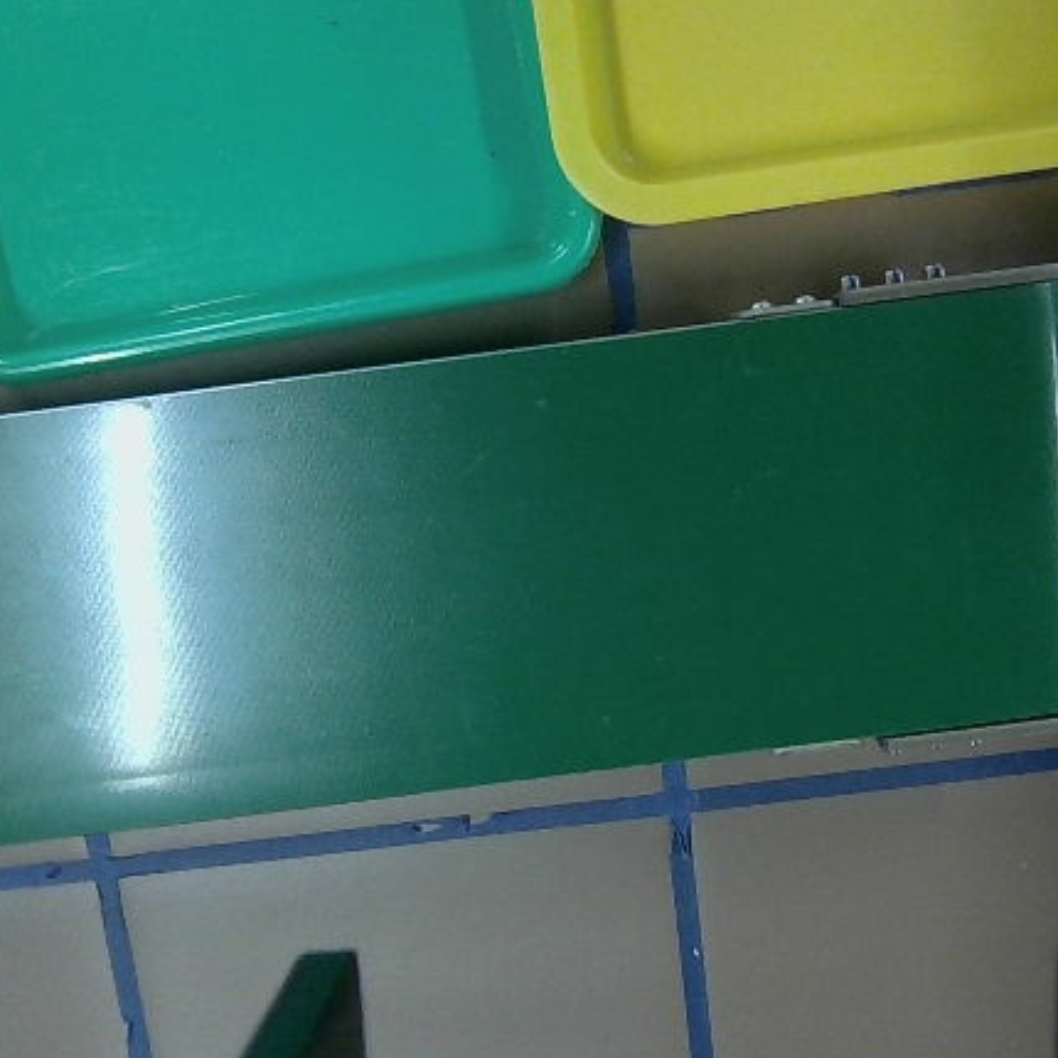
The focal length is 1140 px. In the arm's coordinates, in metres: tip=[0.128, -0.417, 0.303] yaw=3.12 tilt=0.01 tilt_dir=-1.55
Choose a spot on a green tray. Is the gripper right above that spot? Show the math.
Green tray: pixel (156, 163)
Where the gripper would land: (654, 657)
Offset right in the picture: about -0.185 m
Offset up in the picture: about 0.184 m
Picture right, in the arm's axes = (cos(yaw), sin(yaw)) = (cos(3.12), sin(3.12)) = (-1.000, 0.022)
Picture up, in the arm's axes = (-sin(yaw), cos(yaw)) = (-0.022, -1.000)
Move = offset right * picture right + offset up * picture up = -0.185 * (-1.000, 0.022) + 0.184 * (-0.022, -1.000) = (0.181, -0.188) m
Target = tip + move = (0.128, -0.417) + (0.181, -0.188) = (0.309, -0.605) m
Length of the move = sqrt(0.181^2 + (-0.188)^2) = 0.261 m
Lined up (within 0.02 m)? 0.261 >= 0.02, so no
